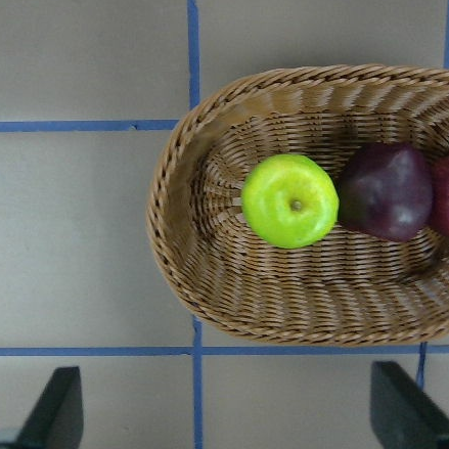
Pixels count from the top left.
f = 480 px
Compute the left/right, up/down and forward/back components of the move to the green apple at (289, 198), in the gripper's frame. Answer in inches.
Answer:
right 2.7 / up 1.4 / forward 9.1
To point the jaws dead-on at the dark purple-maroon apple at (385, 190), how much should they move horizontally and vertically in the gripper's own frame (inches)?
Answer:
right 5.8 / up 1.7
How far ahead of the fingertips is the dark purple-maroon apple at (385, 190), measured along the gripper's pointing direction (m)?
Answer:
0.233
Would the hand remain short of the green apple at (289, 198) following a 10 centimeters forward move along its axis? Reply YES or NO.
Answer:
YES
